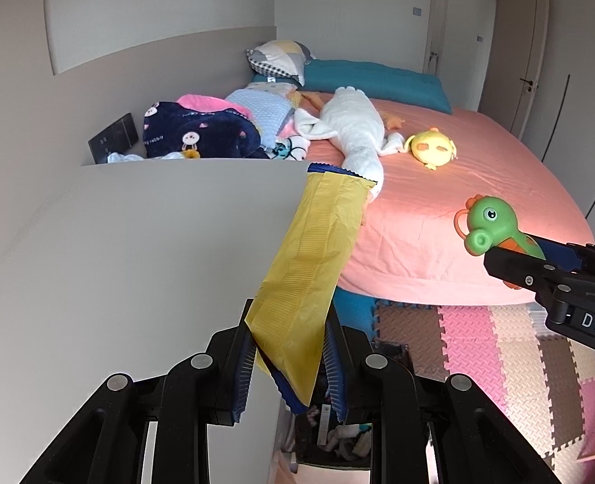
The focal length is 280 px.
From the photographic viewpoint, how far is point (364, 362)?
0.07 m

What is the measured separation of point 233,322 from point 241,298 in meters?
0.03

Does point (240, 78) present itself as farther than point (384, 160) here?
Yes

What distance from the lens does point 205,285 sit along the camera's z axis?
0.25 m

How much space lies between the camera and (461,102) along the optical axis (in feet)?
10.96

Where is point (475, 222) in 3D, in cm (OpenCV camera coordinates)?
(11.0, -1.2, 14.7)

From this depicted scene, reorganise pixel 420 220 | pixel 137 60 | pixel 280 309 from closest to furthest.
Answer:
pixel 280 309 → pixel 137 60 → pixel 420 220

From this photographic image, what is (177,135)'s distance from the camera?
0.58 metres

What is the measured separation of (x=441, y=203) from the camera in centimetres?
84.0

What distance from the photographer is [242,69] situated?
56.52 inches

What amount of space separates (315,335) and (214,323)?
0.495 feet

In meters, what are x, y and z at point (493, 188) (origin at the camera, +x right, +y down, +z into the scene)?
(0.821, -0.229, 0.948)

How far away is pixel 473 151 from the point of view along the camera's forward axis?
1183 millimetres

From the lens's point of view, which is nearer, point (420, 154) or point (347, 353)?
point (347, 353)

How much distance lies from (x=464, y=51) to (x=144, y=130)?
439.9cm

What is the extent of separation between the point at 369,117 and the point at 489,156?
2.429 feet

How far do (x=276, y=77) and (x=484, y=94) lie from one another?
254.1cm

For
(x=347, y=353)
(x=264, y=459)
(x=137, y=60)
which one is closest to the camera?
(x=347, y=353)

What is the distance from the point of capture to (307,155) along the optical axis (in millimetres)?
999

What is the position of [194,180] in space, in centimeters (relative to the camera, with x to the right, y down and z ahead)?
(-15.1, -9.1, 38.5)

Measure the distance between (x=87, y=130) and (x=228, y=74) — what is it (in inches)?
39.70

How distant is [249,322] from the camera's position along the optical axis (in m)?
0.10

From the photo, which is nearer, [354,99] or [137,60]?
[137,60]
